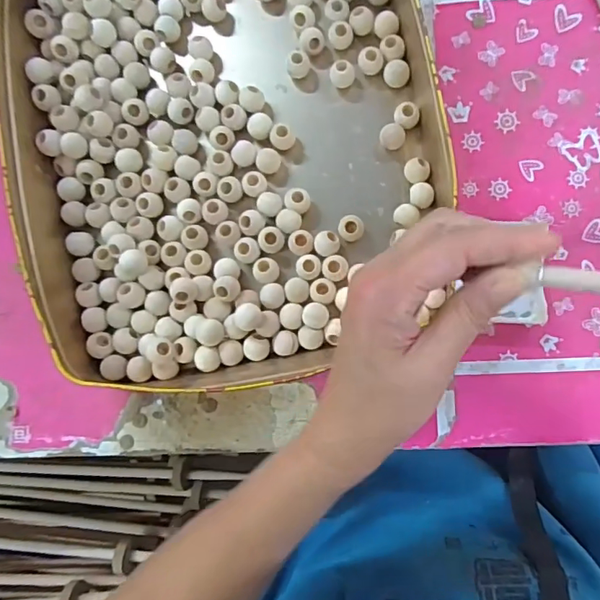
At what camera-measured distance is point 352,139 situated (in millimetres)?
386

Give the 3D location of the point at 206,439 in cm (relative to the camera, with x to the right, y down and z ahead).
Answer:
(-7.0, 10.7, 39.1)

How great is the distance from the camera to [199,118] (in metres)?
0.39

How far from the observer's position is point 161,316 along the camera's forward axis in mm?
378

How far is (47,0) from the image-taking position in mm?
394

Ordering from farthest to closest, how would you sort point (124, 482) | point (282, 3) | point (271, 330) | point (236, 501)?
1. point (124, 482)
2. point (282, 3)
3. point (271, 330)
4. point (236, 501)

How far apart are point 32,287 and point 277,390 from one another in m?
0.18

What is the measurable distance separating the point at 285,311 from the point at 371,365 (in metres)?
0.15

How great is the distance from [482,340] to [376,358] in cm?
17.6

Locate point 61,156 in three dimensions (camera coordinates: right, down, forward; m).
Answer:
(-0.177, -0.108, 0.391)

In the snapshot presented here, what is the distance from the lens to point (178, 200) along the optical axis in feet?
1.27

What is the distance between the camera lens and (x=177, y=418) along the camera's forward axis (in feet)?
1.29

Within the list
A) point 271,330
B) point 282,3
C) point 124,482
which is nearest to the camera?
point 271,330

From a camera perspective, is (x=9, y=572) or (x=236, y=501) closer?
(x=236, y=501)

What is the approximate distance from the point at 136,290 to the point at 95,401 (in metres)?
0.10

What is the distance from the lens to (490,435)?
1.189 feet

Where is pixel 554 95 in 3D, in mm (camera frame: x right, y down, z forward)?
(202, -162, 376)

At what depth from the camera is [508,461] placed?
392 millimetres

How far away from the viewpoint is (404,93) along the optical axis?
1.264ft

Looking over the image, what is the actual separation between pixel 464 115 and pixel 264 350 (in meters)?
0.24

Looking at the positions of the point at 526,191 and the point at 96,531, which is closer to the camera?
the point at 526,191

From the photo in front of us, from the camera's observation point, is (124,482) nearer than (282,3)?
No

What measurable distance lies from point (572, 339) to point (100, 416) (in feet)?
1.20
